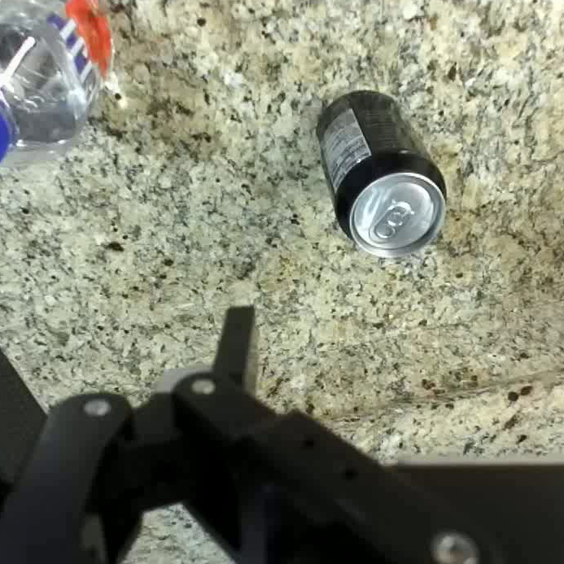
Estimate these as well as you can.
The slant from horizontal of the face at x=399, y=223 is 4 degrees.
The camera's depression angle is 53 degrees.
